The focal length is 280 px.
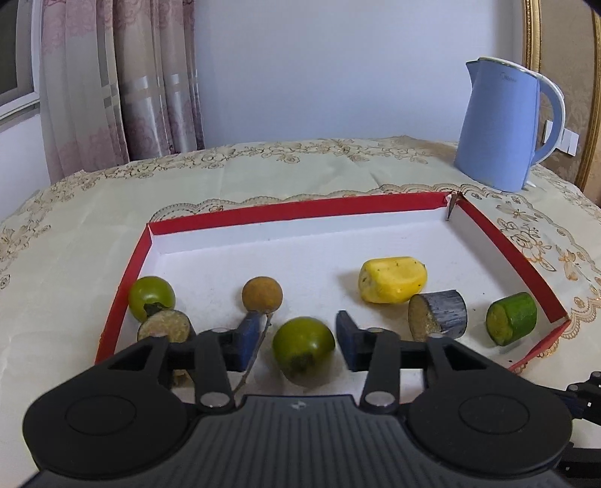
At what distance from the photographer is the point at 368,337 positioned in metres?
0.100

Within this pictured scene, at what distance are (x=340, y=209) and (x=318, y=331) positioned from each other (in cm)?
15.0

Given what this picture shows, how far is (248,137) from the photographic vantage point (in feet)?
3.629

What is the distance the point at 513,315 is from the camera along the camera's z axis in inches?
5.56

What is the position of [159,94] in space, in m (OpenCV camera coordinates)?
(-0.430, -0.483, 0.697)

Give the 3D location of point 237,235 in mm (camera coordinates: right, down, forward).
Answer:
(-55, -13, 250)

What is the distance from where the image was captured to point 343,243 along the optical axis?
0.829 ft

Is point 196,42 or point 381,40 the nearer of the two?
point 381,40

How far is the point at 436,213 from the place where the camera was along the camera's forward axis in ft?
0.908

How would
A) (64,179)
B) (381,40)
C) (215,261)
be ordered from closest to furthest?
(215,261) < (64,179) < (381,40)

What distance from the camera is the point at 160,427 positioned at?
4.7cm

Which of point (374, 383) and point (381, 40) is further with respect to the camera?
point (381, 40)

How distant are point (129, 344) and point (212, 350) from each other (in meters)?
0.119

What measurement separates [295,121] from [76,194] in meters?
0.866

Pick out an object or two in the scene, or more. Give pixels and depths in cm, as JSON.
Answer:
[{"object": "green fruit", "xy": [304, 344], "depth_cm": 12.7}, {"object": "red-walled tray", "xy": [293, 207], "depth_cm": 25.0}, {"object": "brown round fruit", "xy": [261, 294], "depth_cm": 17.9}, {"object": "blue electric kettle", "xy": [501, 124], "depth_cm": 34.3}, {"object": "cucumber chunk", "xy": [511, 318], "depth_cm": 14.1}]

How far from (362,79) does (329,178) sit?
0.746m

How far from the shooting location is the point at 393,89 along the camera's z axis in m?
0.862

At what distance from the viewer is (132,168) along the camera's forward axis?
1.444 feet
